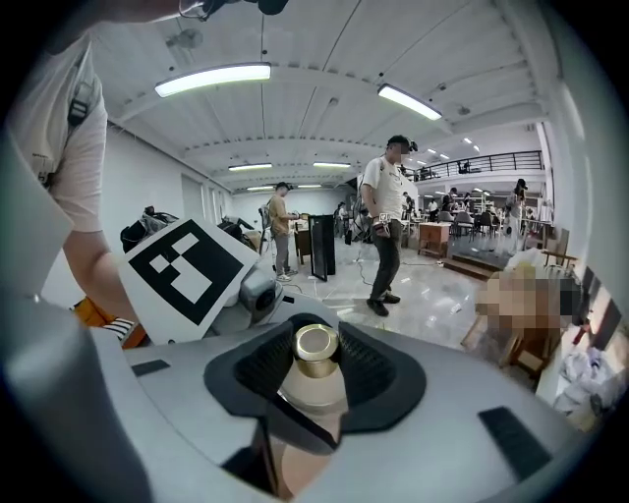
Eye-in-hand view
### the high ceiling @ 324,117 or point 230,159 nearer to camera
high ceiling @ 324,117

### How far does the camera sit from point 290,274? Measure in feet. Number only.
9.1

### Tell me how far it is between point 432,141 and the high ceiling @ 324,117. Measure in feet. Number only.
8.1

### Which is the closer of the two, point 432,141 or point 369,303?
point 369,303

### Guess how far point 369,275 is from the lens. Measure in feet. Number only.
8.1

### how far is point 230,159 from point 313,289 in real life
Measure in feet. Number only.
13.7

